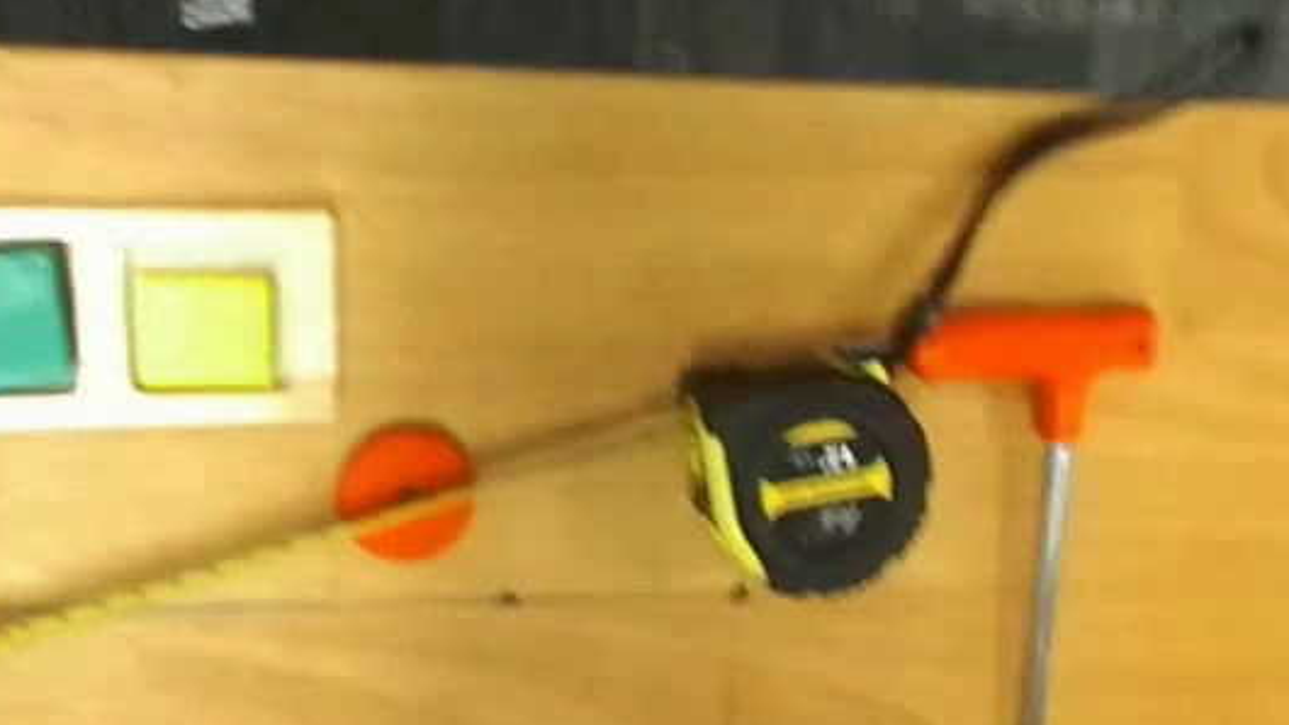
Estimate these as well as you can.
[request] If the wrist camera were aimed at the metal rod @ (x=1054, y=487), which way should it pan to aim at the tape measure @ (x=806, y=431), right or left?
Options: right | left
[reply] left
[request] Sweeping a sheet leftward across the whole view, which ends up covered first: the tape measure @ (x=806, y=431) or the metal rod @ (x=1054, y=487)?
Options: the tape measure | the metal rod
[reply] the metal rod
